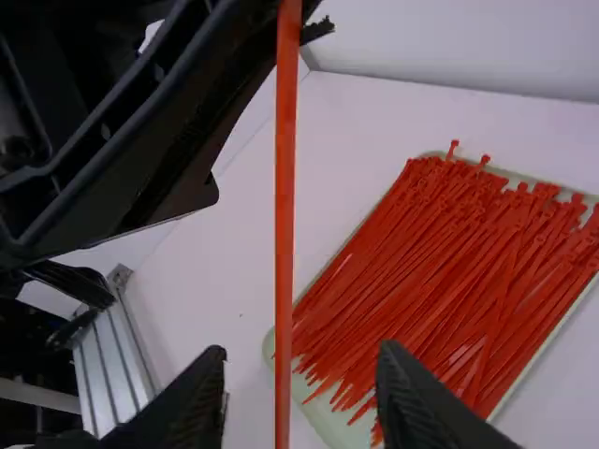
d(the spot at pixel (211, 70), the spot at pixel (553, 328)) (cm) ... 39
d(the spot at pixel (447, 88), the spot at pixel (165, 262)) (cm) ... 62
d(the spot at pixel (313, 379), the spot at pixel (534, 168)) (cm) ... 37
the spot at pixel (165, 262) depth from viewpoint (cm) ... 76
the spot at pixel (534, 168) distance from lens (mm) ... 435
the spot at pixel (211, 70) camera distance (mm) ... 61
